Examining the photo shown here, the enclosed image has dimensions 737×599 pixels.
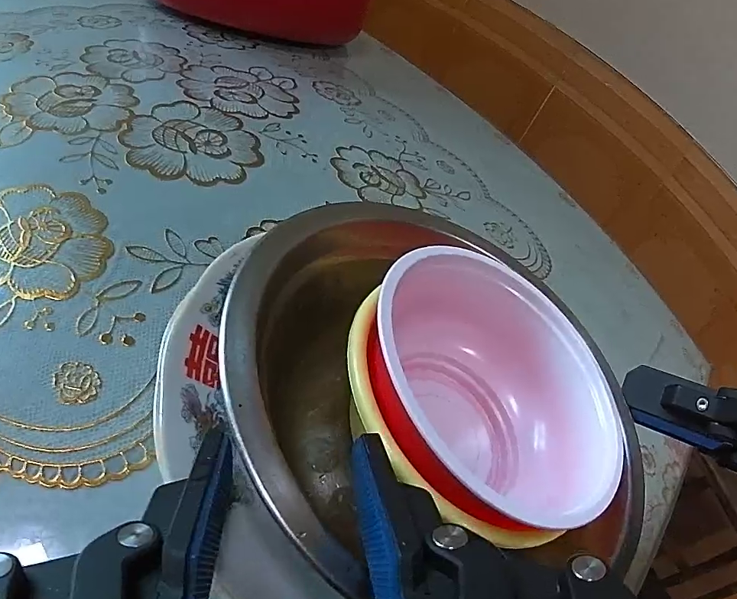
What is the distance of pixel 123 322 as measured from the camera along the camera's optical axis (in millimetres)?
194

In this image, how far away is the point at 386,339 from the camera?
0.448 ft

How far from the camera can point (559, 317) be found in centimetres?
19.5

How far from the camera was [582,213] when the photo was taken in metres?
0.576

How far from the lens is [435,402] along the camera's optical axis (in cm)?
18.6

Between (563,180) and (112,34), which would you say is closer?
(112,34)

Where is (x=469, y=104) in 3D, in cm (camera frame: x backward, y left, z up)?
(-136.3, -33.3, 60.5)

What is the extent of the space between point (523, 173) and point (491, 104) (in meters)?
0.886

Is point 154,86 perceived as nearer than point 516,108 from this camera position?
Yes

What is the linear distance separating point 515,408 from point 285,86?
38.9 cm

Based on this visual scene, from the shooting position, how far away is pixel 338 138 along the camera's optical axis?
0.401m

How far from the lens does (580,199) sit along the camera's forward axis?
1204 mm

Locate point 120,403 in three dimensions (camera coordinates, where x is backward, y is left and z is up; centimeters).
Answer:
(-16.9, 10.0, -4.3)

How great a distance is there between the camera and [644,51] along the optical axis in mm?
951

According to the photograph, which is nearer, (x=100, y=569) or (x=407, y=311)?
(x=100, y=569)

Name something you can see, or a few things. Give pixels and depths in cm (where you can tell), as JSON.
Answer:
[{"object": "steel bowl", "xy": [293, 323], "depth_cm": 16.3}, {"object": "wooden chair", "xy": [706, 522]}, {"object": "yellow bowl", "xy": [357, 363], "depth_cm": 14.0}, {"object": "white floral ceramic bowl", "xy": [186, 392], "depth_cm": 12.6}]

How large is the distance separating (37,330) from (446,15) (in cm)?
153.4

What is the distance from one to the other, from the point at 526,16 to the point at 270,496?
144.9 cm
